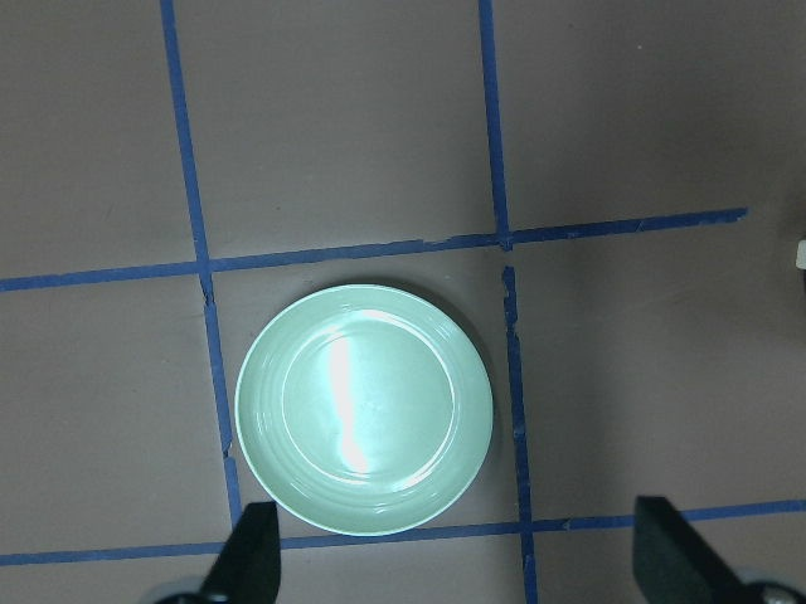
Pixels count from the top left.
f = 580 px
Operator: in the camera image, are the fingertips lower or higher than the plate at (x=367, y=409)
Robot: lower
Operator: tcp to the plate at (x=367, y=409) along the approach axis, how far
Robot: 314 mm
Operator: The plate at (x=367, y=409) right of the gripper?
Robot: no
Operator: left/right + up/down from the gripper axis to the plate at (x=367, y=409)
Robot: 45 mm left; 63 mm down
